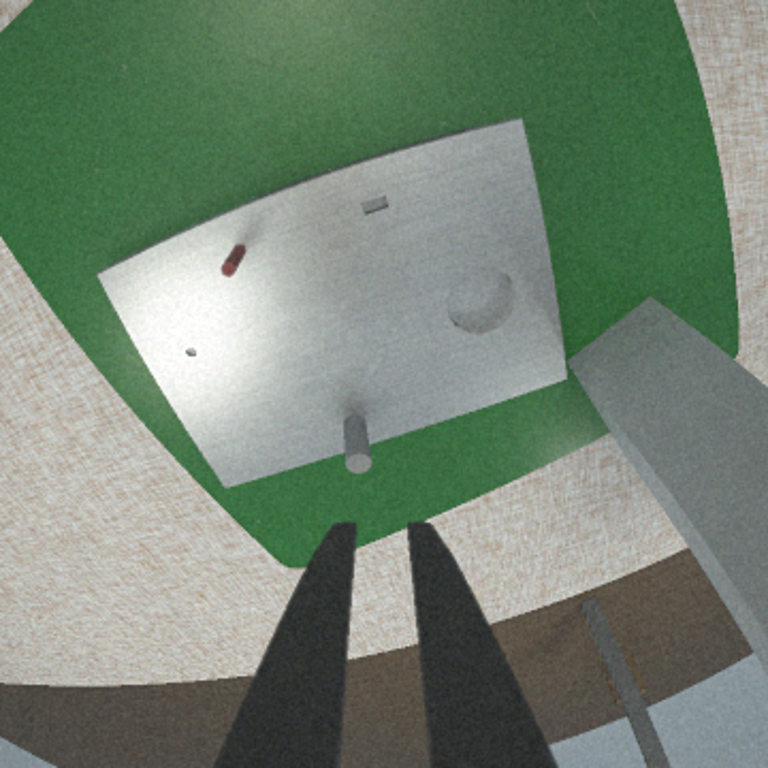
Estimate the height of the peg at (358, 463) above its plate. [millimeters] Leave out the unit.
26

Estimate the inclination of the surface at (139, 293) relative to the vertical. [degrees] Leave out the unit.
90

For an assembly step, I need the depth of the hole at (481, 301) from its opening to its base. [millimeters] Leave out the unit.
6

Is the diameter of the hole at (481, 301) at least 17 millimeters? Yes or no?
Yes

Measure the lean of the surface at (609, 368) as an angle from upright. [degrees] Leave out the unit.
0

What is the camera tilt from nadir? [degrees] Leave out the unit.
32

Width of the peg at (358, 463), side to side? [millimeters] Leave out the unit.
10

